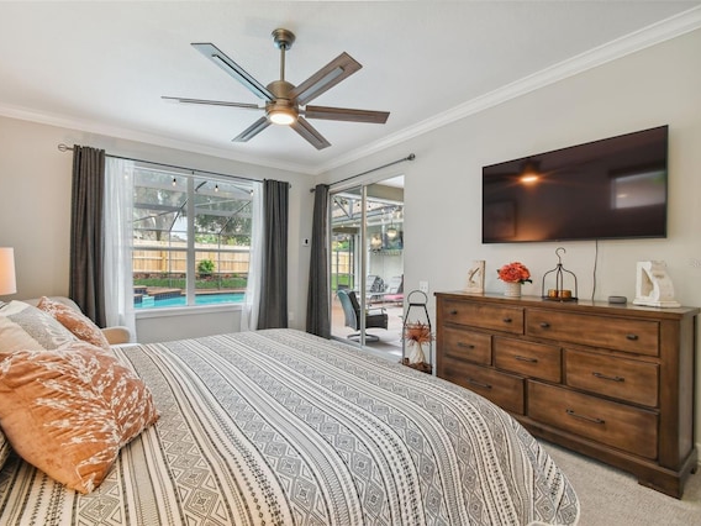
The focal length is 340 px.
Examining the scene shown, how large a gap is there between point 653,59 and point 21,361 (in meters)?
3.55

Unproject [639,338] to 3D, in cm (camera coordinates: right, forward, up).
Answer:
(160, 197, -42)

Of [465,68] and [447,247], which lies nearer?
[465,68]

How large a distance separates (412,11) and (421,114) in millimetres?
1439

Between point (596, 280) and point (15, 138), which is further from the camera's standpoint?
point (15, 138)

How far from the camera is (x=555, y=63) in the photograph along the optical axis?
2624 mm

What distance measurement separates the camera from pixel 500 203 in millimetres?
2996

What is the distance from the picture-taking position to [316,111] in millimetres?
2184

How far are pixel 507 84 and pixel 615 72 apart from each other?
0.71 metres

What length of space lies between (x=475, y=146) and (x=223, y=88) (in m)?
2.29

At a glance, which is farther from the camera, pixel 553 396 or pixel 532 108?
pixel 532 108

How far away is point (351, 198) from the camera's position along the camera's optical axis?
4933mm

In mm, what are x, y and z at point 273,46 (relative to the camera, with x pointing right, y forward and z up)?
(-533, 2344, 1485)

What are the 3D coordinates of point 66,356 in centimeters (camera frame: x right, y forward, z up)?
(-88, 103, -29)

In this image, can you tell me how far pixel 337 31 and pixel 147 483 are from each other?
2.47m

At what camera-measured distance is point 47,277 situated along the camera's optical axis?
11.0ft

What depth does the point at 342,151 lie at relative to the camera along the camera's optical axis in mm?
4616

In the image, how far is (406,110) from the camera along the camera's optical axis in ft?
11.0

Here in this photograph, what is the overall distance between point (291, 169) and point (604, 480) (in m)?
4.71

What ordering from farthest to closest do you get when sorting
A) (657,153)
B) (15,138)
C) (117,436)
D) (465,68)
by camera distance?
1. (15,138)
2. (465,68)
3. (657,153)
4. (117,436)

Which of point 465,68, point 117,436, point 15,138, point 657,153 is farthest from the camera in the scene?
point 15,138

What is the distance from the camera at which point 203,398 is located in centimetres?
142

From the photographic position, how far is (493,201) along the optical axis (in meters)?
3.05
